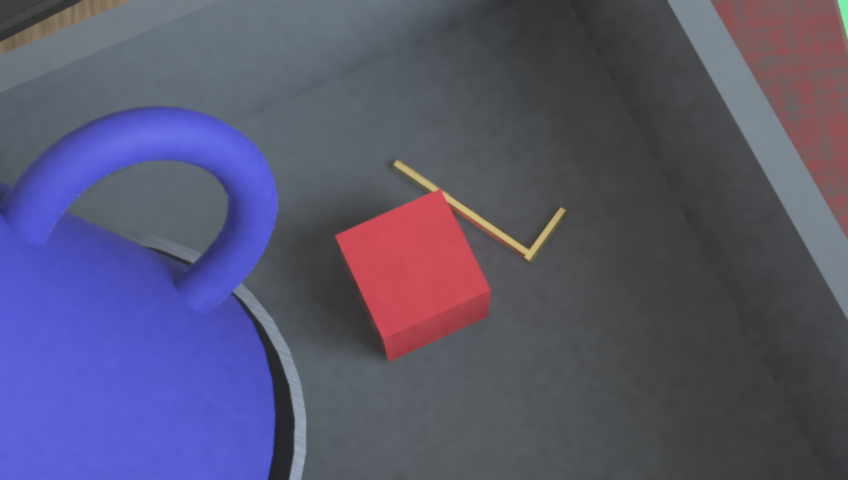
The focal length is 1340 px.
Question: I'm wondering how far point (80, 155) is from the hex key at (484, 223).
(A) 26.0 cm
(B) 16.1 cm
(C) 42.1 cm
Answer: (B)

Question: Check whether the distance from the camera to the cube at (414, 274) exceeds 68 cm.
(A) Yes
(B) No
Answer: (B)

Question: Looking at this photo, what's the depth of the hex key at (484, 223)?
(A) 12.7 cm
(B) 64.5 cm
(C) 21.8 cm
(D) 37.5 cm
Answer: (D)

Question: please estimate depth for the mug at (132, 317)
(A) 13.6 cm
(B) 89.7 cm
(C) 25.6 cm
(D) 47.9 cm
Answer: (C)

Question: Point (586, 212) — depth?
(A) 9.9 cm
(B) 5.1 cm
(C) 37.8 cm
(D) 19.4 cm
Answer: (C)

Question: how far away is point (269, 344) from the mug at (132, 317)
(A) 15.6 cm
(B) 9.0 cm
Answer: (B)

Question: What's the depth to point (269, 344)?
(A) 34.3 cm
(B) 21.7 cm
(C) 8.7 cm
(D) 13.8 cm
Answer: (A)

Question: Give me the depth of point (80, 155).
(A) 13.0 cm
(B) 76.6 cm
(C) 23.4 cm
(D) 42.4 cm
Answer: (C)

